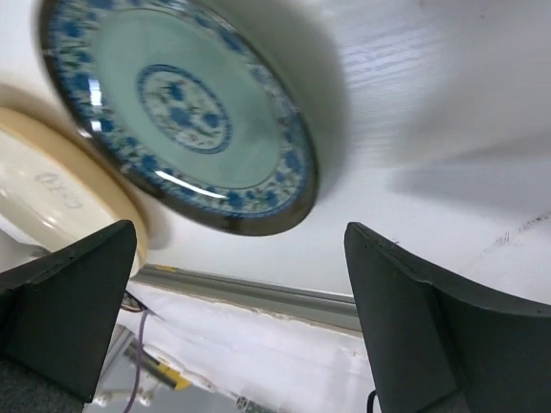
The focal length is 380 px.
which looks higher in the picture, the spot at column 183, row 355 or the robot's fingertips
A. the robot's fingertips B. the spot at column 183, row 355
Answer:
A
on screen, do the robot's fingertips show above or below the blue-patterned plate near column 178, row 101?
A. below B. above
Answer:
A
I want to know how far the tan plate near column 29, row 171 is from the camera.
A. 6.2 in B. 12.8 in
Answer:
B
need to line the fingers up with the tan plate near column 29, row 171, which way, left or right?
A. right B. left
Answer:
B
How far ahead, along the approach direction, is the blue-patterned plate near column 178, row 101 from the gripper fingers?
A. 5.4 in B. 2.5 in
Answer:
B
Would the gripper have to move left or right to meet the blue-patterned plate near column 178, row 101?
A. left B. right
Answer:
A
